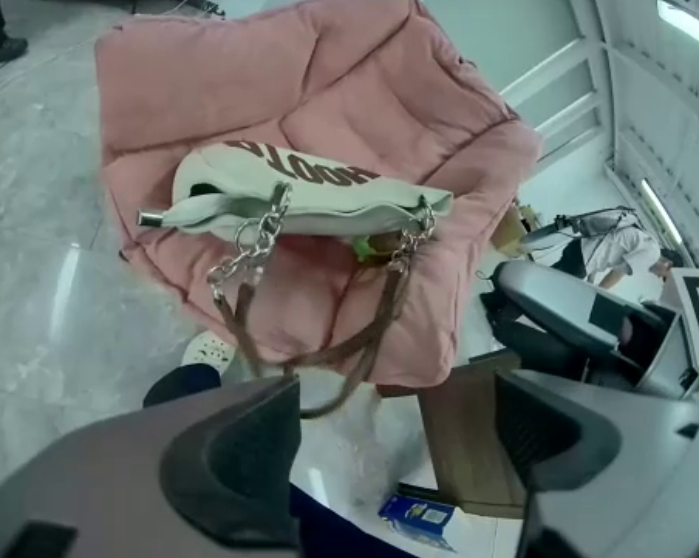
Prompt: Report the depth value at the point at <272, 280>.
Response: About 35.3 centimeters.

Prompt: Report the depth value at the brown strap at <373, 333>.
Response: About 28.6 centimeters.

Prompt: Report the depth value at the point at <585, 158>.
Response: About 247.8 centimeters.

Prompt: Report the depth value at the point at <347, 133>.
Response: About 50.5 centimeters.

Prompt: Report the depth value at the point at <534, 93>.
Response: About 179.3 centimeters.

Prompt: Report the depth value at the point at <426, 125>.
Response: About 49.8 centimeters.

